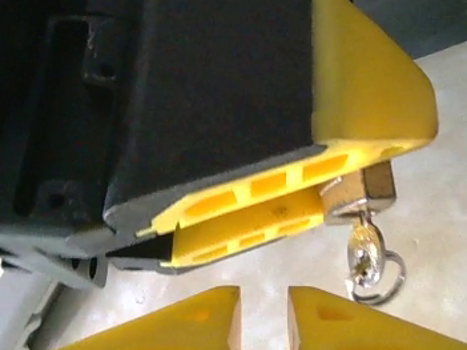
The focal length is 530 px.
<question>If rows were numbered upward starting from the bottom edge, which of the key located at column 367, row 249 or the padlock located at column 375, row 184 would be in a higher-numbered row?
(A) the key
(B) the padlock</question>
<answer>B</answer>
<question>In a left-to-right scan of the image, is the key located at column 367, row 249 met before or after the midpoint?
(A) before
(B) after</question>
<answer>B</answer>
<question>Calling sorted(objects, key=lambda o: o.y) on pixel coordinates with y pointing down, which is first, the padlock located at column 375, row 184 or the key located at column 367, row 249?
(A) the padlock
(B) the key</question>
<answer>A</answer>
